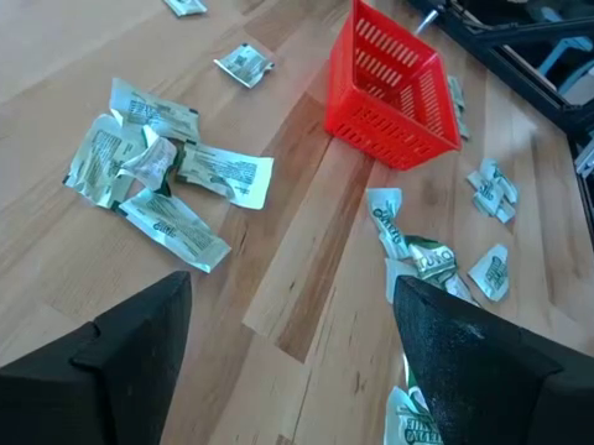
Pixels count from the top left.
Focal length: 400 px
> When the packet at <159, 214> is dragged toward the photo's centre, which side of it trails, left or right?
Left
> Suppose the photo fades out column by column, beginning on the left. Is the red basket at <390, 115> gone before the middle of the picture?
No
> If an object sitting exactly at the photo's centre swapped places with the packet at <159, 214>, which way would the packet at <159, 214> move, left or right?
Right
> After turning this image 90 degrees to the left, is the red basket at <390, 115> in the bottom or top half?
Top
